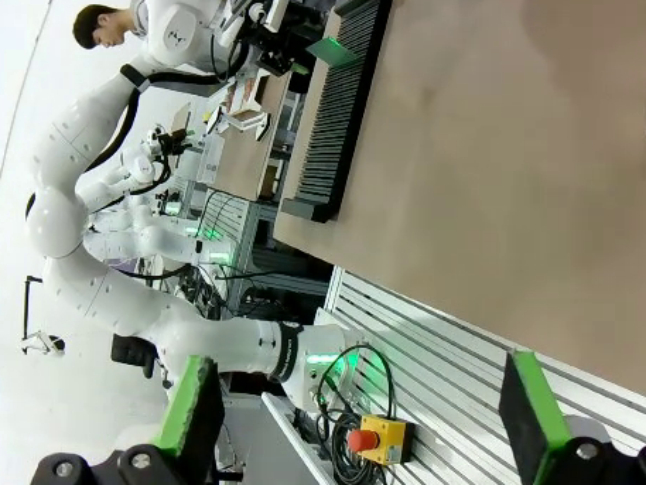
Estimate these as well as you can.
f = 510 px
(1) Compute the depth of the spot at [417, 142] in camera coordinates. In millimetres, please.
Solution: around 718 mm
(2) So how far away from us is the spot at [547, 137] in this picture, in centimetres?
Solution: around 48.6 cm
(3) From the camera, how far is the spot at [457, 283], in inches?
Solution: around 22.9 in
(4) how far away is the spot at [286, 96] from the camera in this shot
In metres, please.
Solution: around 1.983 m
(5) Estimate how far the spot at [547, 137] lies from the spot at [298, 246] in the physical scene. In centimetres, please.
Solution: around 63.8 cm
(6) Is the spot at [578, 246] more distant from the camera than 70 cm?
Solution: no
